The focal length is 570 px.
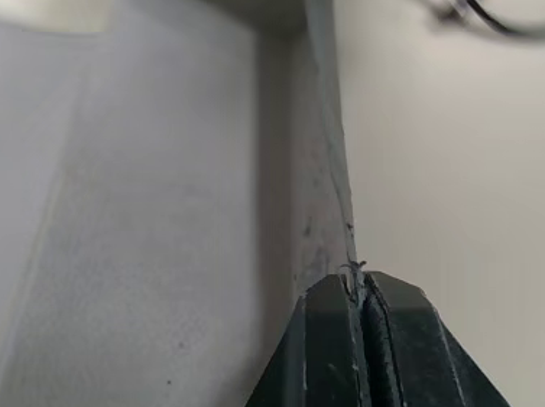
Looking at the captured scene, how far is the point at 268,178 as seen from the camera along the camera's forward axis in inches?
5.38

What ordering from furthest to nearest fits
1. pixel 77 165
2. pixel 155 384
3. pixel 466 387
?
1. pixel 77 165
2. pixel 155 384
3. pixel 466 387

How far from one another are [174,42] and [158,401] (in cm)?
10.4

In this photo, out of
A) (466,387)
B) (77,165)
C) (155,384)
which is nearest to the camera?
(466,387)

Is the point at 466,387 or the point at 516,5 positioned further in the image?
the point at 516,5

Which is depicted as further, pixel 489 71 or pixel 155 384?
pixel 489 71

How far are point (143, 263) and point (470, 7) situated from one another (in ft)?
0.42

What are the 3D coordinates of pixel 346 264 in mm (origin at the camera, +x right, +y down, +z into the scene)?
(12, 10, 90)

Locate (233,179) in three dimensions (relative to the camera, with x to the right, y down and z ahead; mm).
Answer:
(-9, -5, 135)

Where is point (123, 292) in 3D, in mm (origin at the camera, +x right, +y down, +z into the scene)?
(-29, 18, 113)

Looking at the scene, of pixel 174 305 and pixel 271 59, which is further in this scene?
pixel 271 59

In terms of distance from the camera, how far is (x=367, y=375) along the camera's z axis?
0.223 ft

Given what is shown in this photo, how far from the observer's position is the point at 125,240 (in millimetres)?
121

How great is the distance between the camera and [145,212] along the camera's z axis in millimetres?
126

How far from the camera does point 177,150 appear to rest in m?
0.14

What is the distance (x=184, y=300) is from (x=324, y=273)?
0.03m

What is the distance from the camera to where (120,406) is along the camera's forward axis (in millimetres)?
97

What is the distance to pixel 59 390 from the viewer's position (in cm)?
9.9

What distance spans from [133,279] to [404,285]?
0.06 metres

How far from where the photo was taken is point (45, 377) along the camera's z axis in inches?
3.98

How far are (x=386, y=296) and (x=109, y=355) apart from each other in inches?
2.17

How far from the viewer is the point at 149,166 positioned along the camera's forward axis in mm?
135
